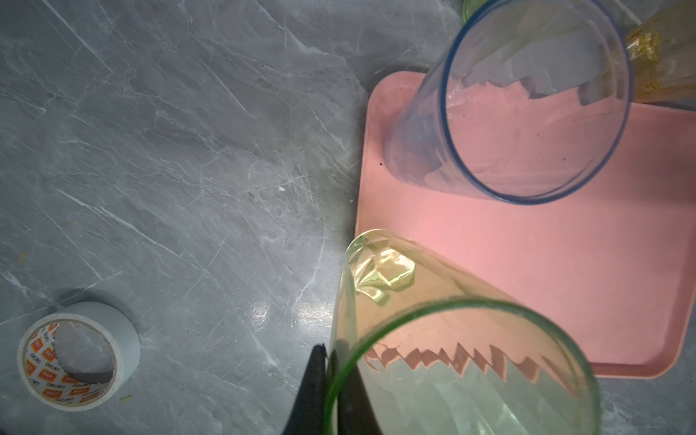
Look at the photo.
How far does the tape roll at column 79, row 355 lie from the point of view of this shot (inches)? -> about 9.7 inches
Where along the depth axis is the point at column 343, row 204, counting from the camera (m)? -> about 0.245 metres
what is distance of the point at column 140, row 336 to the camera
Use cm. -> about 24.9 centimetres
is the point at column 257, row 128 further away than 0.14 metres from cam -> yes
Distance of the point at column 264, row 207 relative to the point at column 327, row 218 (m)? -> about 0.064 metres
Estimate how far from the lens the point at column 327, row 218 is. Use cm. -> about 24.6 centimetres
